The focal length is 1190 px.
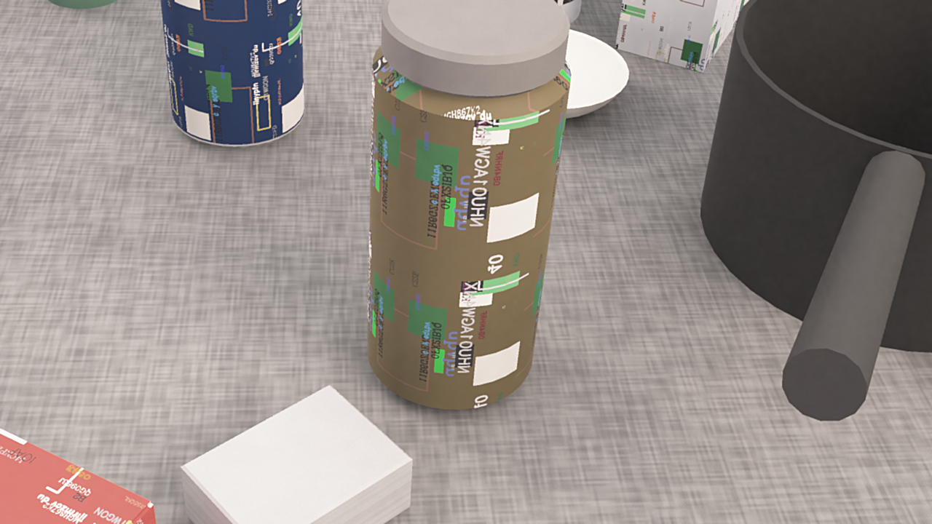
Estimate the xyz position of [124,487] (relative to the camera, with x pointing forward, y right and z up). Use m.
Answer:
(0.417, -0.120, -0.079)

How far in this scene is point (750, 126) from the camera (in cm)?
49.7

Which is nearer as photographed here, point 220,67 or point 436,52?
point 436,52

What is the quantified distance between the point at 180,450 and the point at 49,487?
0.214ft

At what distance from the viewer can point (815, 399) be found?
0.316 metres

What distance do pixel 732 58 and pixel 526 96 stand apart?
0.173 metres

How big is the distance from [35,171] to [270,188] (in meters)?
0.111

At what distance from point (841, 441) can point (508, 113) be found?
0.195m

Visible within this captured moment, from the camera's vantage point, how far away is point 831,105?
0.613 m

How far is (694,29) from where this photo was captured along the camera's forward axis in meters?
0.664

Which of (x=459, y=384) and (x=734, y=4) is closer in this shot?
(x=459, y=384)

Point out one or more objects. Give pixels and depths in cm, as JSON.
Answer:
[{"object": "block", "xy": [301, 470], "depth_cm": 39.4}]

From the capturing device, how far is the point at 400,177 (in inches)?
15.46

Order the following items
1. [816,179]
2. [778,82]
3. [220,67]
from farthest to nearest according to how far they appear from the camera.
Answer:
[778,82] → [220,67] → [816,179]

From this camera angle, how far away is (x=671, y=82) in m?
0.667

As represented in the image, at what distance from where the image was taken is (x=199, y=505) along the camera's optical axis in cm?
39.4

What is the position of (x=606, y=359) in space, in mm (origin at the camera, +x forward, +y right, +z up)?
(485, 57, -40)

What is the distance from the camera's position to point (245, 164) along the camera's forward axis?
57.7 centimetres
